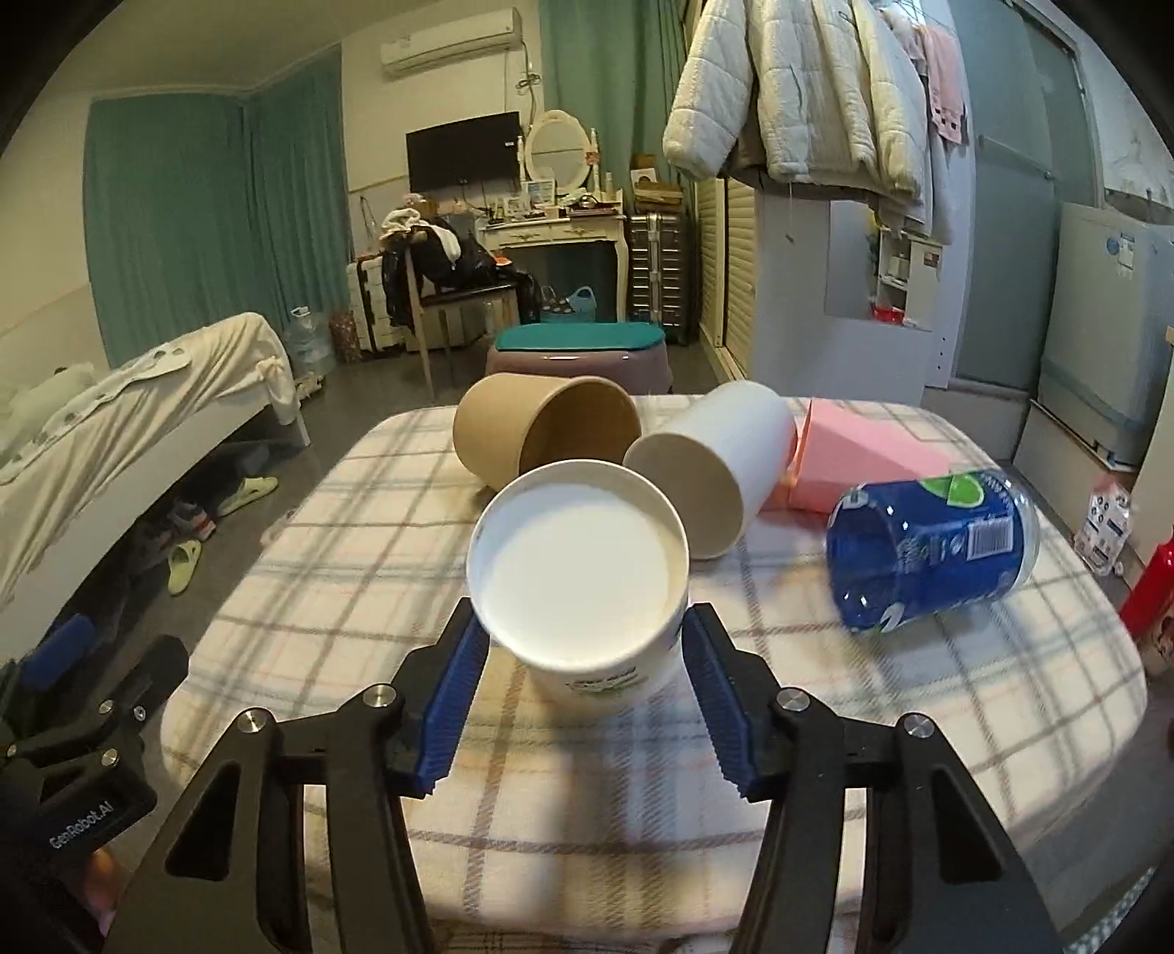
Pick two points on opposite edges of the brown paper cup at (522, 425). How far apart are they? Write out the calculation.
Real size ≈ 11.0 cm
Edges: (453, 441), (632, 401)
Apparent size = √((632 − 453)² + (441 − 401)²) = 183 px
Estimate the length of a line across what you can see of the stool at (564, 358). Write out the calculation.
Real size ≈ 31.2 cm
Edges: (487, 358), (667, 358)
Apparent size = 667 − 487 = 180 px
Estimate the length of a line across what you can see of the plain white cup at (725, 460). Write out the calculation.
Real size ≈ 6.0 cm
Edges: (687, 409), (761, 508)
Apparent size = √((761 − 687)² + (508 − 409)²) = 124 px
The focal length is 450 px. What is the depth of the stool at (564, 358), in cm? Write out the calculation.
Depth = focal length × real size / apparent size = 450 × 31.2 / 180 = 78.0 cm
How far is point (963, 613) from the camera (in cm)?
17.2
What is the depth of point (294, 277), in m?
2.638
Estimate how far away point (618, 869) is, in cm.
10.8
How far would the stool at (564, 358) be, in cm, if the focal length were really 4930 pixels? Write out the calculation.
Depth = focal length × real size / apparent size = 4930 × 31.2 / 180 = 854.5 cm
